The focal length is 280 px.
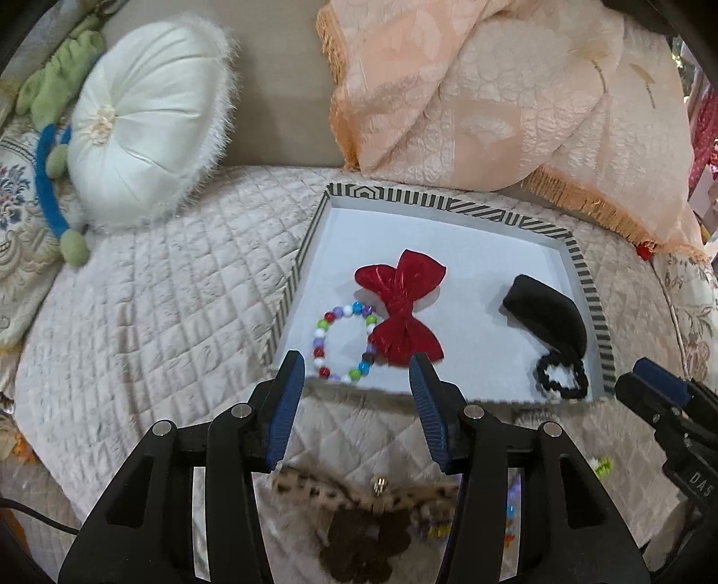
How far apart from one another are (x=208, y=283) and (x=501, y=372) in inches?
12.32

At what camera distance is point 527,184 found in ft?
1.12

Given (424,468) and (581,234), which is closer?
(424,468)

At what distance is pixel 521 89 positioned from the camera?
244 mm

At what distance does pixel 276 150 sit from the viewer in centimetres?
42.9

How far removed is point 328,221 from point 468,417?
0.29m

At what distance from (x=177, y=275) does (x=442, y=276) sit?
0.30m

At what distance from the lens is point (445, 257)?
29.5 centimetres

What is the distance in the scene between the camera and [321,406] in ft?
0.69

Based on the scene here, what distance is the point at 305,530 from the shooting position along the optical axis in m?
0.15

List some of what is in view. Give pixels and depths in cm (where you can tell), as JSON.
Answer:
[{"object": "quilted cover", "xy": [157, 292], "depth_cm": 27.0}, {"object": "multicoloured bead bracelet", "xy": [343, 344]}, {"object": "red bow", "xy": [400, 310], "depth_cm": 23.1}, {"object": "white round cushion", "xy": [144, 121]}, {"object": "peach fringed throw", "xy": [494, 90], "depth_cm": 26.1}, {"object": "black scrunchie", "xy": [561, 378], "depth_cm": 21.2}]

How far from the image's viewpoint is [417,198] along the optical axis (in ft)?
1.01

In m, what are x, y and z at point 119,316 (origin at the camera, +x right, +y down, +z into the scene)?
(-0.286, 0.026, 0.246)

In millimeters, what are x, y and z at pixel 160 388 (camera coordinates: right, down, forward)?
(-187, 90, 207)

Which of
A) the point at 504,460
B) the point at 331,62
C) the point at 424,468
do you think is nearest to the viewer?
the point at 504,460

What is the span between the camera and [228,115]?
29.5 cm

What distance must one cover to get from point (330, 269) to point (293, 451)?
17.7 centimetres

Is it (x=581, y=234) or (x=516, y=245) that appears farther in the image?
(x=581, y=234)
